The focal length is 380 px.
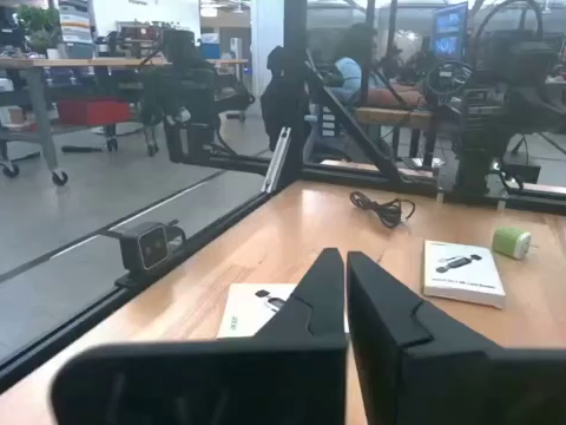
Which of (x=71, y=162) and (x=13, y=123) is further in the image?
(x=71, y=162)

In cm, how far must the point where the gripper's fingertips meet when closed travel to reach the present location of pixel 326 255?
1.1

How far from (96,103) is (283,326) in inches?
147.89

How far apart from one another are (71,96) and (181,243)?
3.386 metres

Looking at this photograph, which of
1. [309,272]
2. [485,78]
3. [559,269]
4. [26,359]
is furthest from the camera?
[485,78]

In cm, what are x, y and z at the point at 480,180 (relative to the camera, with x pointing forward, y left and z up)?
(67.5, -36.1, 5.9)

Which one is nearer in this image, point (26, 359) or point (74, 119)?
point (26, 359)

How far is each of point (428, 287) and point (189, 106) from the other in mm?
607

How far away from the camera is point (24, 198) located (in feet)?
9.081

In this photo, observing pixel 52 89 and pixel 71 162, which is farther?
pixel 71 162

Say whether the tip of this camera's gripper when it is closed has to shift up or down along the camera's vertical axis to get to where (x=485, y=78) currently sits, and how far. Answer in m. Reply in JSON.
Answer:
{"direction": "up", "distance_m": 0.222}

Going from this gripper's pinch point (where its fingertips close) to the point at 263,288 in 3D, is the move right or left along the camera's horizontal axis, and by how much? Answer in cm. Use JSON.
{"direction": "left", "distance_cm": 3.8}

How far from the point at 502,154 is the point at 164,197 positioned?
2474 millimetres

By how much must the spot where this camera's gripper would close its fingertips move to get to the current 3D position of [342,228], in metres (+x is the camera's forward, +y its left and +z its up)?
(0.476, -0.073, -0.006)

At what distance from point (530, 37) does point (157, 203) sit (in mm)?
2495

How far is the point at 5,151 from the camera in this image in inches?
135.12

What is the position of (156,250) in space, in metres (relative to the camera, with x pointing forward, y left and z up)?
(0.450, 0.143, -0.044)

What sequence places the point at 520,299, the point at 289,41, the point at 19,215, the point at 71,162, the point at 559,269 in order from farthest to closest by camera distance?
the point at 71,162 → the point at 19,215 → the point at 289,41 → the point at 559,269 → the point at 520,299

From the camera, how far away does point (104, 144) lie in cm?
427.6

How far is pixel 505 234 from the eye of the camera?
500mm

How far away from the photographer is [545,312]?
0.384 m

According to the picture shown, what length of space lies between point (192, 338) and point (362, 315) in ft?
0.998

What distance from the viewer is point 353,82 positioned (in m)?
2.003

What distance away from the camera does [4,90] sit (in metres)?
3.247

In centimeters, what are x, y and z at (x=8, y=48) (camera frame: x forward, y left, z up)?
(297.0, 201.4, 120.5)

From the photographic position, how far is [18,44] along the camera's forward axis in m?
2.957

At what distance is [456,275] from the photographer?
0.424m
